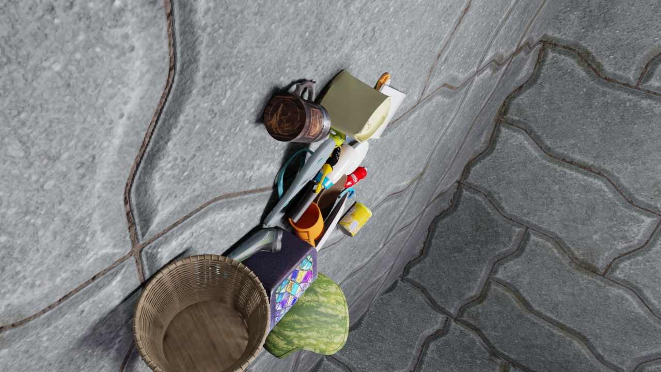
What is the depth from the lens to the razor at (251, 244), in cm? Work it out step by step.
Edges: (227, 255), (281, 239)
Actual size across the view ≈ 12.3 cm
Apparent size = √((281 - 227)² + (255 - 239)²) = 56 px
Focal length ≈ 470 px
Depth = focal length × actual size / apparent size = 470 × 12.3 / 56 = 103.2 cm
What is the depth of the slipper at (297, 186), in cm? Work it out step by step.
Edges: (332, 139), (266, 227)
Actual size across the view ≈ 23.7 cm
Apparent size = √((332 - 266)² + (227 - 139)²) = 110 px
Depth = focal length × actual size / apparent size = 470 × 23.7 / 110 = 101.3 cm
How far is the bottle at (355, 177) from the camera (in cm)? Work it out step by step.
Edges: (343, 186), (366, 171)
Actual size across the view ≈ 7.7 cm
Apparent size = √((366 - 343)² + (186 - 171)²) = 27 px
Depth = focal length × actual size / apparent size = 470 × 7.7 / 27 = 134.0 cm
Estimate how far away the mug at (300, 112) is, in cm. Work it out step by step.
Edges: (262, 115), (329, 116)
Actual size across the view ≈ 11.8 cm
Apparent size = √((329 - 262)² + (116 - 115)²) = 67 px
Depth = focal length × actual size / apparent size = 470 × 11.8 / 67 = 82.8 cm
